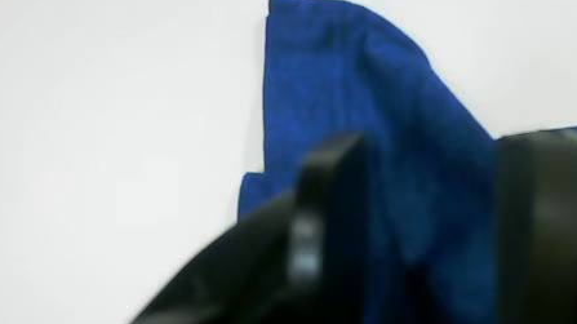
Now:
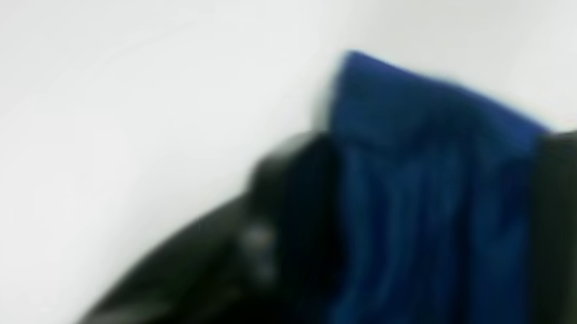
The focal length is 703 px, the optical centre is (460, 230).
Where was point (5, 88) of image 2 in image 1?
out of view
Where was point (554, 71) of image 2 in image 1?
out of view
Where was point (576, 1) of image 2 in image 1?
out of view
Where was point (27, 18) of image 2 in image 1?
out of view
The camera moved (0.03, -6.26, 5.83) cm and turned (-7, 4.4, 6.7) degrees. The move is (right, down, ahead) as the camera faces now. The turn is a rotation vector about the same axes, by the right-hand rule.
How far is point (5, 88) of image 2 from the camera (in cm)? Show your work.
Same point in image 1: out of view, so can't triangulate
Depth ≈ 10.6 cm
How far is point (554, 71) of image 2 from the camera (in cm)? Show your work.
Same point in image 1: out of view, so can't triangulate
Depth ≈ 12.3 cm
